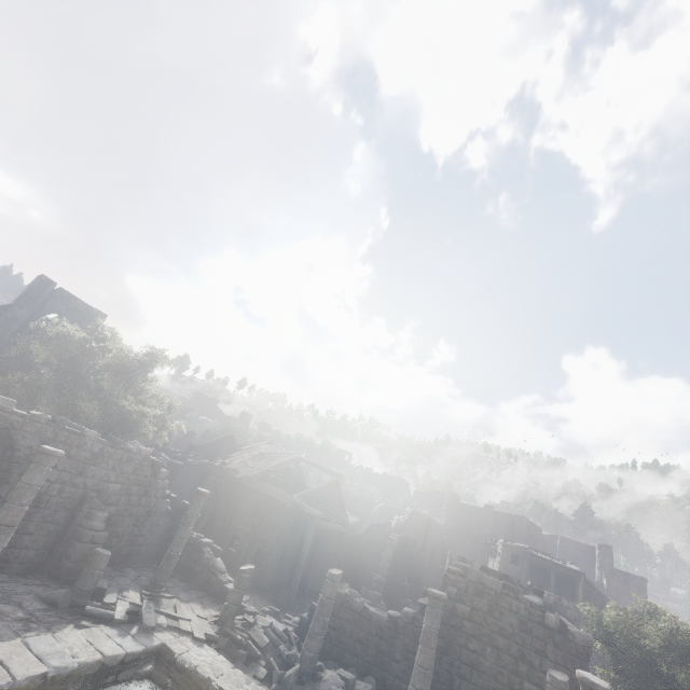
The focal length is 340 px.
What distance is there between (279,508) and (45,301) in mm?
27131

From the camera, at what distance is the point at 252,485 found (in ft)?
86.3

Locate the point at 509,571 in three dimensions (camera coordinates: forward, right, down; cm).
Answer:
(3369, 1605, 2216)

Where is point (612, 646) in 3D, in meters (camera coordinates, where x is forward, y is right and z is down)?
(18.94, 14.71, 16.54)

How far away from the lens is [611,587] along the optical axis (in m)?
40.6

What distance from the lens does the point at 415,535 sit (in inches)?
1556

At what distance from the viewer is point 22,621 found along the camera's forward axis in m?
8.95

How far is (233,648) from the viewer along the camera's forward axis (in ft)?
37.4

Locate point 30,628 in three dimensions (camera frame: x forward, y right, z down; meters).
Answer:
(8.82, -8.03, 7.24)

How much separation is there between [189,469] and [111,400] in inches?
464

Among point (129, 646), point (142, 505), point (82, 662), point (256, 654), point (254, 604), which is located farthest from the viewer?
point (254, 604)

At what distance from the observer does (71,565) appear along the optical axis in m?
12.2

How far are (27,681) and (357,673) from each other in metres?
10.5

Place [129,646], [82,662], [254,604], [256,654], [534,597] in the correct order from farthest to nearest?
1. [254,604]
2. [534,597]
3. [256,654]
4. [129,646]
5. [82,662]

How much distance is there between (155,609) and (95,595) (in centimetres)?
198

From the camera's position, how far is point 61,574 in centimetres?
1194

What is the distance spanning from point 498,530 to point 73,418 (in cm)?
5159

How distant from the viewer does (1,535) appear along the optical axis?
8.75m

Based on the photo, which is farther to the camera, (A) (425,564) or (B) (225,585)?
(A) (425,564)

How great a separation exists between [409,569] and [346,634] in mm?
25525

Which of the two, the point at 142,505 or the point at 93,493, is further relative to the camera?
the point at 142,505

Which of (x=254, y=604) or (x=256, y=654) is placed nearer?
(x=256, y=654)

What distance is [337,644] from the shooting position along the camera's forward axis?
1327cm
